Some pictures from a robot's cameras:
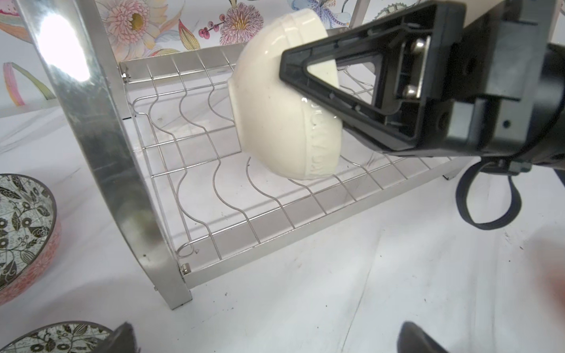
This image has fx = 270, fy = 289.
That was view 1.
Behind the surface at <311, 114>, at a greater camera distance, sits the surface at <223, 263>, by 4.1 centimetres.
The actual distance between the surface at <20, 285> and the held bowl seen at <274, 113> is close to 23.0 centimetres.
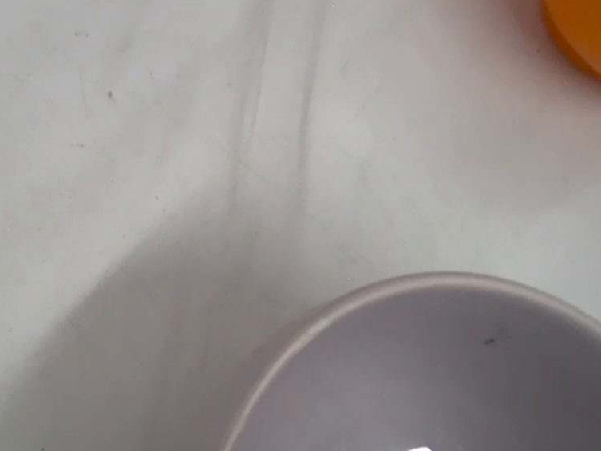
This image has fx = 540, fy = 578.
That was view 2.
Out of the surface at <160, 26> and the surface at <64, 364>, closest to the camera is the surface at <64, 364>.
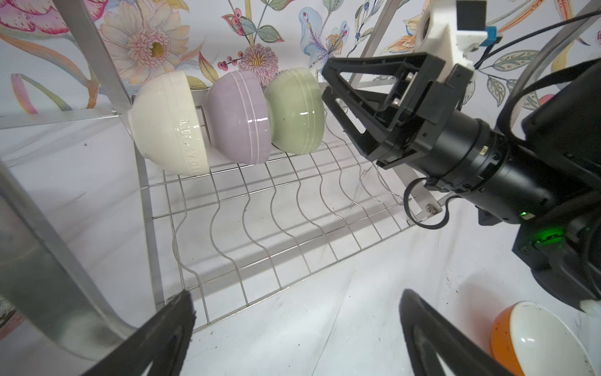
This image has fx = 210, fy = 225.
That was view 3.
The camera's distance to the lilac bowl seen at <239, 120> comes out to 23.3 centimetres.
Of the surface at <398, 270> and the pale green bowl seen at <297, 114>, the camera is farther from the surface at <398, 270>.
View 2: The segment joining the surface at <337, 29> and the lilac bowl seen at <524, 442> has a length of 13.5 centimetres.
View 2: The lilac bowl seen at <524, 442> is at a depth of 16.1 centimetres.
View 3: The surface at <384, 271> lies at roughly 31.5 centimetres from the camera.
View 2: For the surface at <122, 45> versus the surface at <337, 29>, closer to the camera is the surface at <122, 45>.
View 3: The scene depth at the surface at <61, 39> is 28.5 centimetres.
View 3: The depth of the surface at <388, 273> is 31.6 centimetres.
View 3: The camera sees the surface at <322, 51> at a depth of 49.4 centimetres.
